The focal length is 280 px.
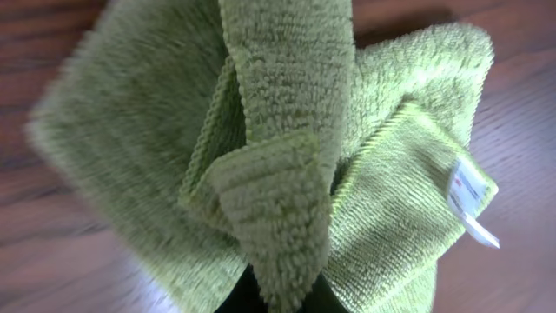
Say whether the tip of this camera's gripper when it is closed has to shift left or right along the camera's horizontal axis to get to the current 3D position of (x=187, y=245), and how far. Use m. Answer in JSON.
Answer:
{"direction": "left", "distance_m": 0.033}

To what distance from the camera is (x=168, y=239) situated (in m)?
0.102

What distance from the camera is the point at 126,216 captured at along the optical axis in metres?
0.099

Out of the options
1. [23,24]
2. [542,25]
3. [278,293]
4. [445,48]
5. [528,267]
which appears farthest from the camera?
[528,267]

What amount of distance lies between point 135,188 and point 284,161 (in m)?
0.061

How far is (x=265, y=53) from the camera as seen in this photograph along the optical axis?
0.254ft

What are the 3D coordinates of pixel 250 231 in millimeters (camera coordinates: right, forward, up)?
(-7, 66, -17)

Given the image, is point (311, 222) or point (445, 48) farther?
point (445, 48)

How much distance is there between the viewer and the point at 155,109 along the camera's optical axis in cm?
9.7

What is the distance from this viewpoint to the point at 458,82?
0.414ft

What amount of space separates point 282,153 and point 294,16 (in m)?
0.041

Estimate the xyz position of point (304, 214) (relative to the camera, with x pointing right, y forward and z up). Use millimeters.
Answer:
(6, 66, -13)

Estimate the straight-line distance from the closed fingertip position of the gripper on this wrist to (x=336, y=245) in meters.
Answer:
0.029

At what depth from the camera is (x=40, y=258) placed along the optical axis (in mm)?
100

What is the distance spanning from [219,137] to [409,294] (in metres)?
0.126

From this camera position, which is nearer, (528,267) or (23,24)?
(23,24)

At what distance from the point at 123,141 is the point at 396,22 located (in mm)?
128

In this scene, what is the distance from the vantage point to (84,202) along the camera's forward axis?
0.102 m

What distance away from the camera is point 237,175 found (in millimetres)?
67

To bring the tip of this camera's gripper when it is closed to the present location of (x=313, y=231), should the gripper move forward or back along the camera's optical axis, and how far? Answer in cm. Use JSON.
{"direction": "back", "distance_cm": 2.9}

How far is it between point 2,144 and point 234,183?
0.269 feet

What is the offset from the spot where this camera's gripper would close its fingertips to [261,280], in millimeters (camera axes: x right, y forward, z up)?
(-3, -30, 5)

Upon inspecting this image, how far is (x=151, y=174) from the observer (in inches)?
3.86

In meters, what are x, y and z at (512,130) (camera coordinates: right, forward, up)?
(0.149, 0.179, 0.017)

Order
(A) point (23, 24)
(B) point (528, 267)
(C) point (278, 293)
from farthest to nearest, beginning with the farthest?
(B) point (528, 267), (A) point (23, 24), (C) point (278, 293)

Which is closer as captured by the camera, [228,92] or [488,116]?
[228,92]
